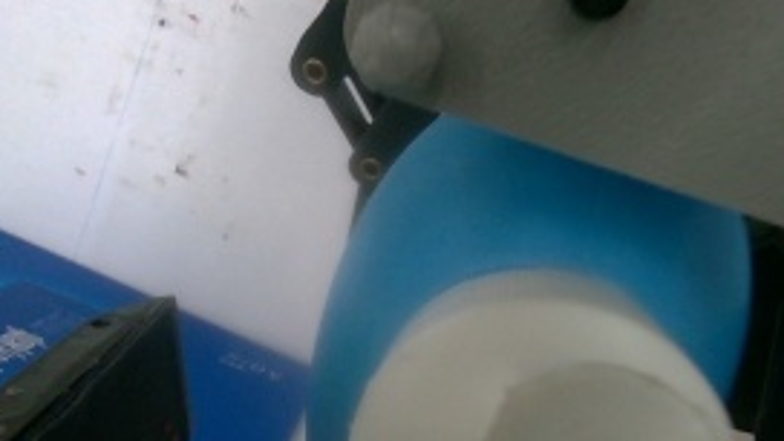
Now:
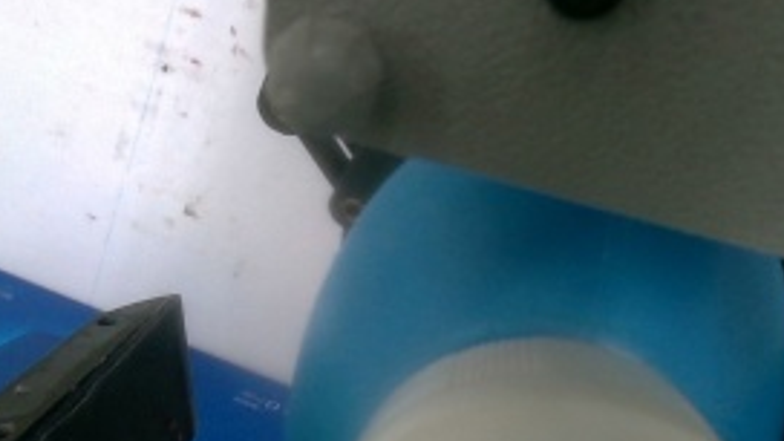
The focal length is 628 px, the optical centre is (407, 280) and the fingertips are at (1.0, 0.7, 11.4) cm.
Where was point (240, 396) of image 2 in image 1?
[226, 357]
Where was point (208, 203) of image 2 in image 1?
[200, 162]
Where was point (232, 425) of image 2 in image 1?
[219, 385]
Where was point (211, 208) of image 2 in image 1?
[203, 168]
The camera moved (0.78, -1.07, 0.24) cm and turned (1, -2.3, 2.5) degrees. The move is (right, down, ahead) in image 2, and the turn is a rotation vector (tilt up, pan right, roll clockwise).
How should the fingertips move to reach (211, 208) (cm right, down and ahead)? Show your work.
Match in image 1: (203, 168)
Lens distortion: small
Without the rotation = (203, 168) rotated by (-1, 2.3, -2.5) degrees = (227, 189)
Parallax in y = 189 - 208 = -19 px
Pixels from centre = 189 - 280 = -91 px
Depth = (focal length * move down - pixels from centre * move ahead) / parallax = (628 * (-1.07) - (-91) * 0.24) / (-19) = (-671.96 - (-21.84)) / (-19) = -650.12 / (-19) = 34.2 cm
Right of the camera = (x - centre x) * depth / focal length = (211 - 407) * 34.2 / 628 = -10.7 cm
Down from the camera = (y - centre y) * depth / focal length = (208 - 280) * 34.2 / 628 = -3.9 cm
Offset = (right, down, depth) - fingertips = (-10.7, -3.9, 34.2) - (1.0, 0.7, 11.4) = (-11.7, -4.6, 22.8) cm
Between the fingers? no
